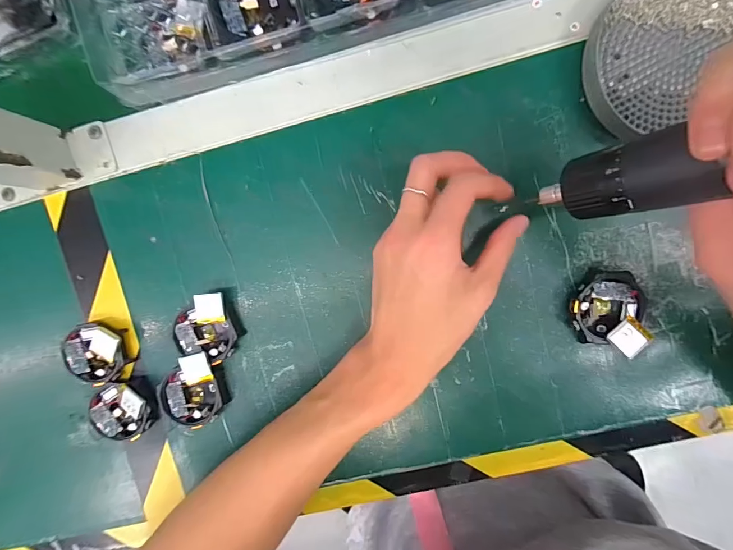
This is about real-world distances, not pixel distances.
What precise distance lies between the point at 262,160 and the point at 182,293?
0.122 meters

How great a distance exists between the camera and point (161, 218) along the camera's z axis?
11.08 inches

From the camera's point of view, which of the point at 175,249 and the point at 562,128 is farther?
the point at 175,249

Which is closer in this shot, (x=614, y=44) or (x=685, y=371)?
(x=614, y=44)

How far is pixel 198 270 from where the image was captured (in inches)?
11.19

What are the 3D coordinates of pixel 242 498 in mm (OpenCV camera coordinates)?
(-84, 151, 245)

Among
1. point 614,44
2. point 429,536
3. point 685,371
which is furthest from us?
point 429,536

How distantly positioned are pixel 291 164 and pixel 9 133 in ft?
0.618

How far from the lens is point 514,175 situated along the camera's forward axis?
0.262m

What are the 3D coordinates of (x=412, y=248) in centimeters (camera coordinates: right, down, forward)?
(2.7, -1.6, 21.1)

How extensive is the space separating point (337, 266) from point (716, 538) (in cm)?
146.9

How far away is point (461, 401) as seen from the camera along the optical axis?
27.8 centimetres

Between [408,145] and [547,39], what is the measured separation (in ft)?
0.388

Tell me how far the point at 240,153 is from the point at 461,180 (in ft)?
0.542

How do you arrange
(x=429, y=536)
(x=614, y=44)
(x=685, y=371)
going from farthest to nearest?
1. (x=429, y=536)
2. (x=685, y=371)
3. (x=614, y=44)

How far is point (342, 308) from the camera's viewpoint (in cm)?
27.7

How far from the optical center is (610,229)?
26.1cm

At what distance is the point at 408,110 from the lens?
0.857 ft

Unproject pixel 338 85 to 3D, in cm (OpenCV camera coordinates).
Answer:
(-2.1, -13.8, 26.2)

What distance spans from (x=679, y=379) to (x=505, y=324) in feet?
0.438

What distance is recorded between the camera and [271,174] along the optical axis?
0.274 meters

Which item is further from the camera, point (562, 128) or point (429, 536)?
point (429, 536)

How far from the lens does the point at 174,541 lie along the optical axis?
0.264m
